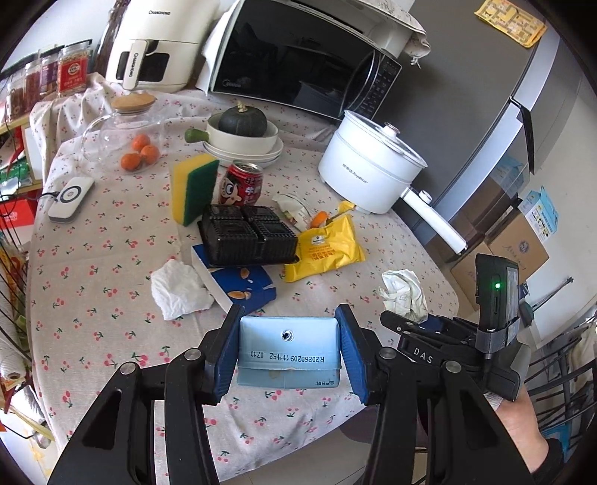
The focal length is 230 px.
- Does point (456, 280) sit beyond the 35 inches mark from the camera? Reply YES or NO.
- YES.
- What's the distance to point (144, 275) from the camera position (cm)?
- Maybe 23.0 centimetres.
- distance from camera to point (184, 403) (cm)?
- 5.0 centimetres or so.
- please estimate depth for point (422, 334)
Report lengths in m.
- Looks like 0.173 metres.
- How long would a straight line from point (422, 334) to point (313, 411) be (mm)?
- Somewhere around 134 millimetres.
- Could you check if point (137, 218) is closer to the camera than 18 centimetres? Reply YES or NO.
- NO.
